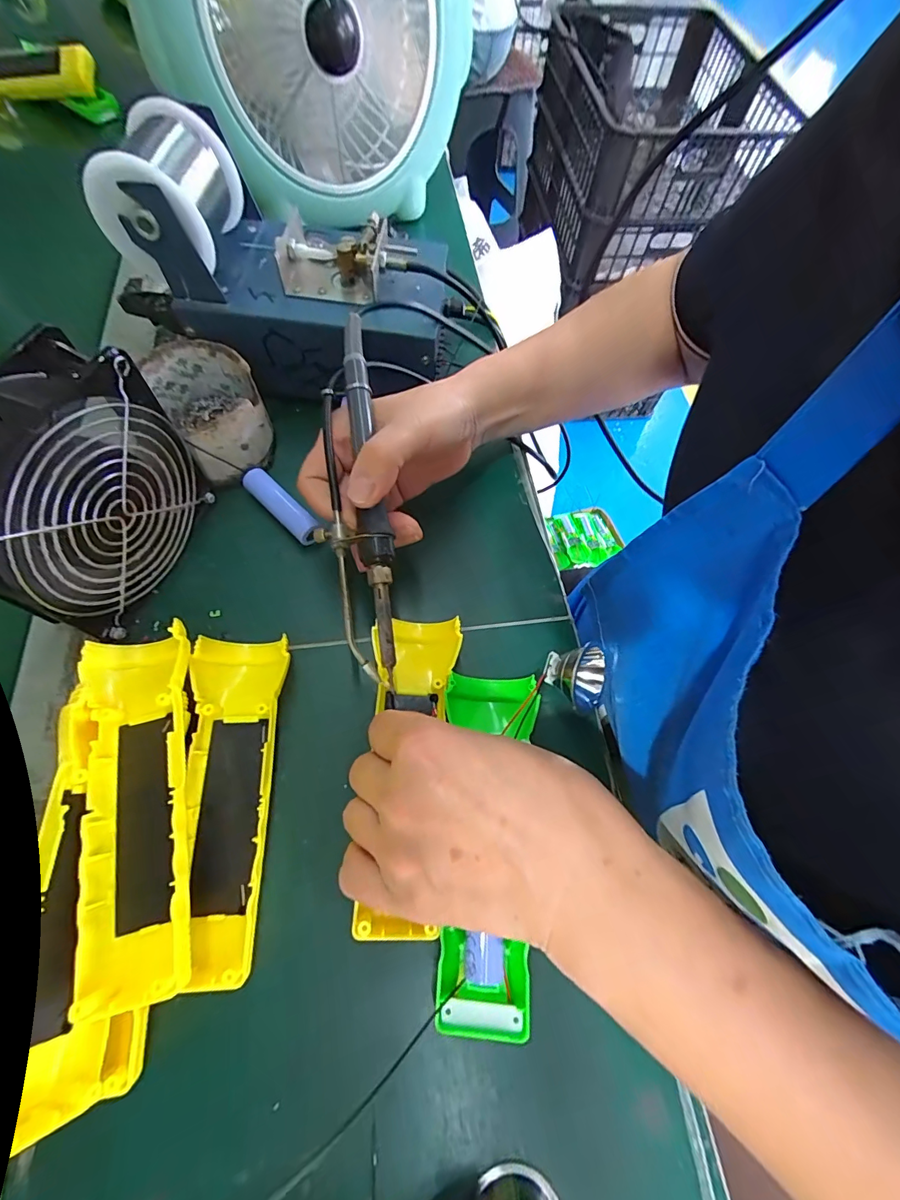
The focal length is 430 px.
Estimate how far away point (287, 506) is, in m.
0.294
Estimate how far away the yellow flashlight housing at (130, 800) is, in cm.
21.5
